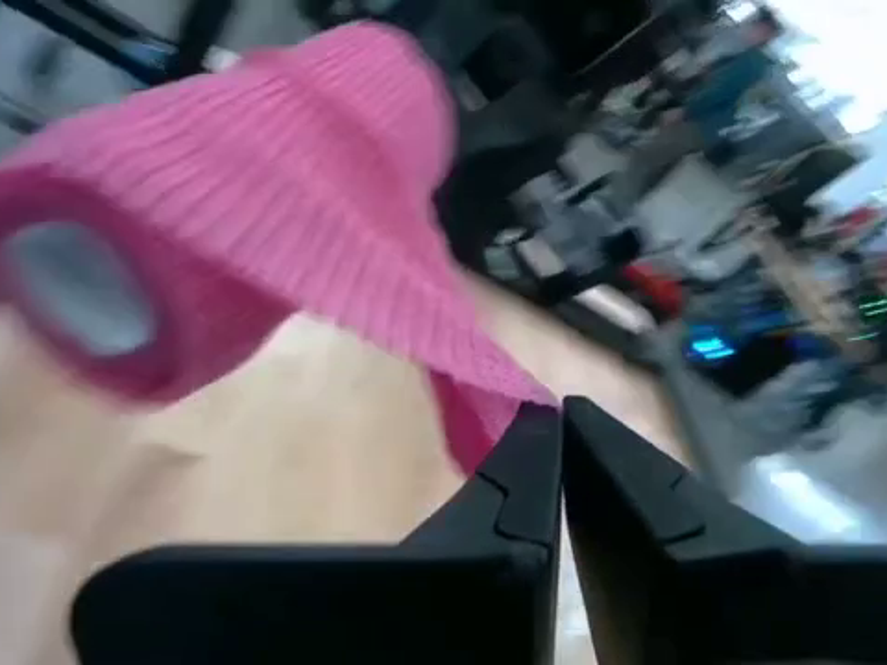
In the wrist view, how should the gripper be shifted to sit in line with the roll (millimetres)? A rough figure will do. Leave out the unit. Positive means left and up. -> (+55, +41)
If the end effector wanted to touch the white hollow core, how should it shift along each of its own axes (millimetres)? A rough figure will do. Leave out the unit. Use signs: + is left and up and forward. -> (+78, +28, -5)
